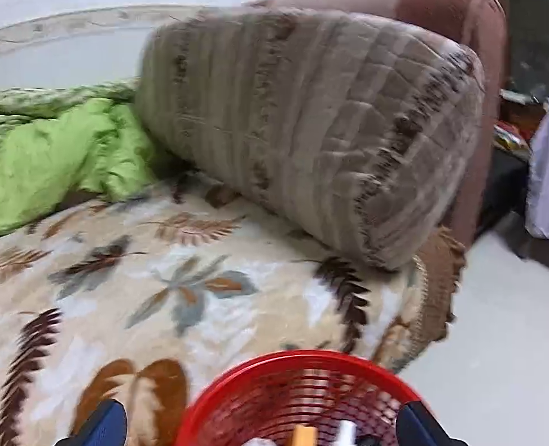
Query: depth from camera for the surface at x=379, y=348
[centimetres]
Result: about 43.9 centimetres
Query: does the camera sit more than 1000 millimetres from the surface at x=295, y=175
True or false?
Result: false
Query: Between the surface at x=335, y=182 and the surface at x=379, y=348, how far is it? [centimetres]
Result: about 23.0 centimetres
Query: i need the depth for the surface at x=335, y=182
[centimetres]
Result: about 42.3 centimetres
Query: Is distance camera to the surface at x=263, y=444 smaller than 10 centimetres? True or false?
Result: false
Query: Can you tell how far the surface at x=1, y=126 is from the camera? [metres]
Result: about 0.679 metres
